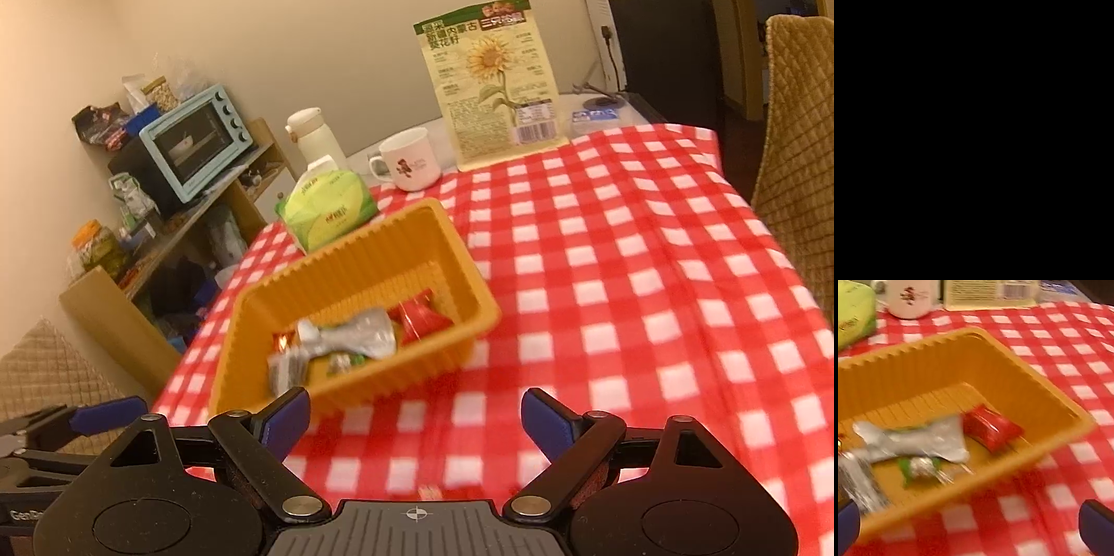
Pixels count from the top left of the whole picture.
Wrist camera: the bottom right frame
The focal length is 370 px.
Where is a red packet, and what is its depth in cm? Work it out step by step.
Pixel: (995, 427)
Opposite edges: (980, 444), (1000, 413)
Apparent size = √((1000 - 980)² + (444 - 413)²) = 37 px
Actual size ≈ 3.8 cm
Distance from the camera = focal length × actual size / apparent size = 370 × 3.8 / 37 = 38.0 cm
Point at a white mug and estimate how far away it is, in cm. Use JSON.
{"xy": [910, 291], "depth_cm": 58.5}
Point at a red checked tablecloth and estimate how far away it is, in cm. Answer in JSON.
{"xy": [1079, 378], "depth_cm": 53.0}
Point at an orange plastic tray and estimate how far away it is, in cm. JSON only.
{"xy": [880, 358], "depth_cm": 41.1}
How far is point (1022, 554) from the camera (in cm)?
30.5
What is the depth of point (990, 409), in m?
0.41
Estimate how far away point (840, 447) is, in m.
0.35
